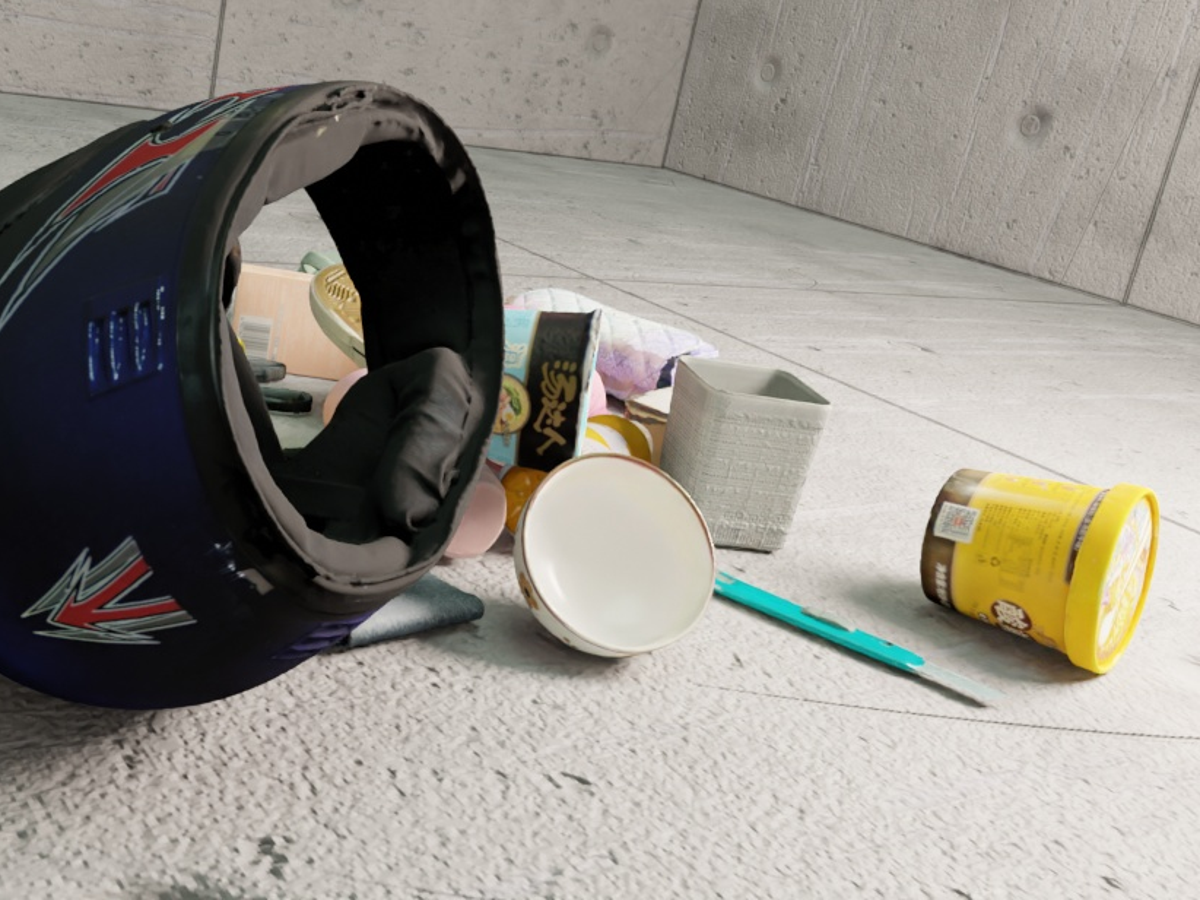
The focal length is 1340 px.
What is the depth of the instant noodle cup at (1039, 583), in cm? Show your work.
Edges: (928, 523), (1149, 588)
Real size ~ 14.8 cm
Apparent size = sqrt((1149 - 928)**2 + (588 - 523)**2) = 230 px
Depth = focal length * real size / apparent size = 1340 * 14.8 / 230 = 86.2 cm
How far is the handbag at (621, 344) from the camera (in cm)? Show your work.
Edges: (522, 293), (713, 359)
Real size ~ 19.5 cm
Apparent size = sqrt((713 - 522)**2 + (359 - 293)**2) = 202 px
Depth = focal length * real size / apparent size = 1340 * 19.5 / 202 = 129.4 cm
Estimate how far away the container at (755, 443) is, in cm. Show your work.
Edges: (757, 367), (725, 548)
Real size ~ 13.0 cm
Apparent size = sqrt((757 - 725)**2 + (548 - 367)**2) = 184 px
Depth = focal length * real size / apparent size = 1340 * 13.0 / 184 = 94.7 cm
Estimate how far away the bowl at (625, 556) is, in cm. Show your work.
Edges: (614, 455), (614, 658)
Real size ~ 11.4 cm
Apparent size = 658 - 455 = 203 px
Depth = focal length * real size / apparent size = 1340 * 11.4 / 203 = 75.3 cm
